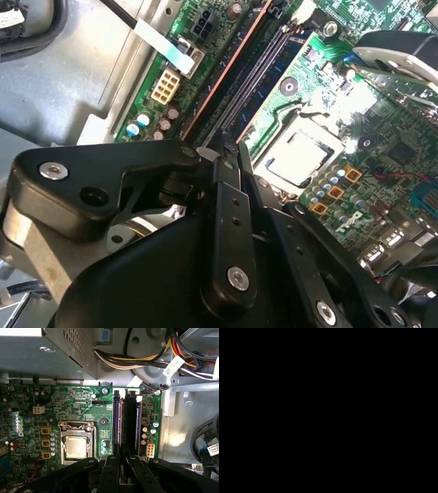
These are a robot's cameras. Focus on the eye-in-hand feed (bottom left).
Relative to the camera, point column 116, row 480 sits at a depth of 8.0 cm.
The motherboard at pixel column 79, row 403 is at a depth of 19.1 cm.
In terms of distance to the camera, between point column 24, row 405 and point column 132, row 456 the larger belongs to point column 24, row 405.
The camera sees point column 14, row 383 at a depth of 19.2 cm.
